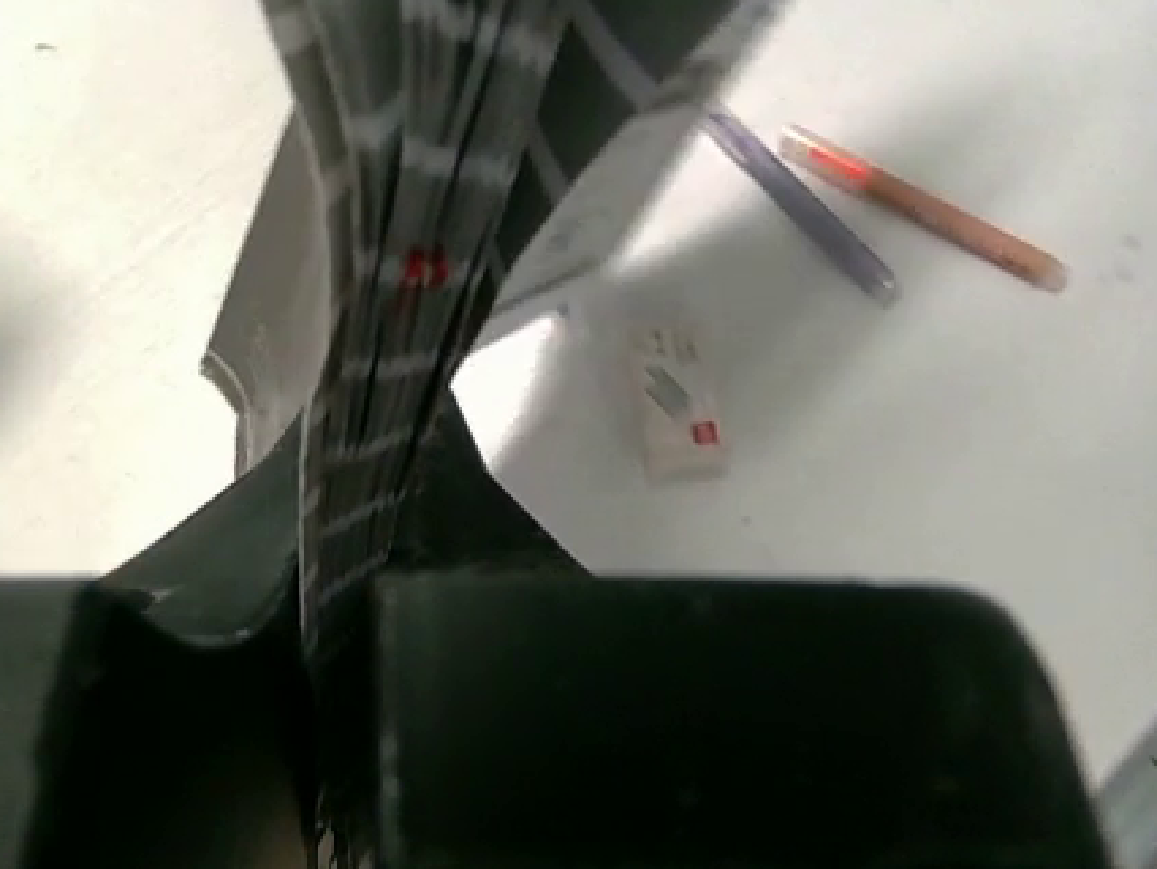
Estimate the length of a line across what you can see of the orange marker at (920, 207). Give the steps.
Real size: about 12.1 cm
Endpoints: (784, 138), (1065, 281)
Apparent size = sqrt((1065 - 784)^2 + (281 - 138)^2) = 315 px
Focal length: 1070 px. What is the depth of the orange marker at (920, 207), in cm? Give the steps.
Distance from the camera = focal length * real size / apparent size = 1070 * 12.1 / 315 = 41.1 cm
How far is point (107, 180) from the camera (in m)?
0.498
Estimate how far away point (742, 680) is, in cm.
3.2
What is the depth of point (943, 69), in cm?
45.9
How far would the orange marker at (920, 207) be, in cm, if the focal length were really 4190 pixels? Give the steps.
Distance from the camera = focal length * real size / apparent size = 4190 * 12.1 / 315 = 160.9 cm
